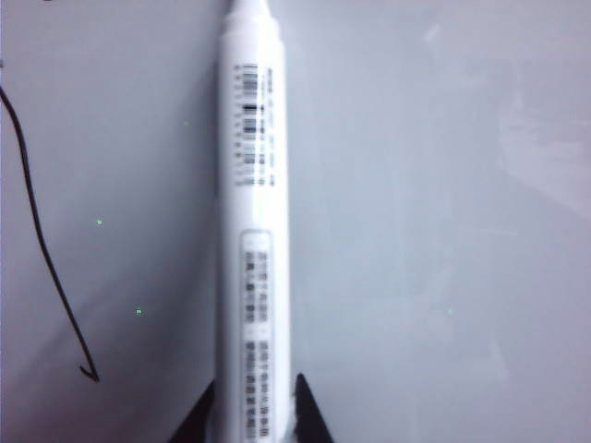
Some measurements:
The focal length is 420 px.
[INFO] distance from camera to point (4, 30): 11.3 cm
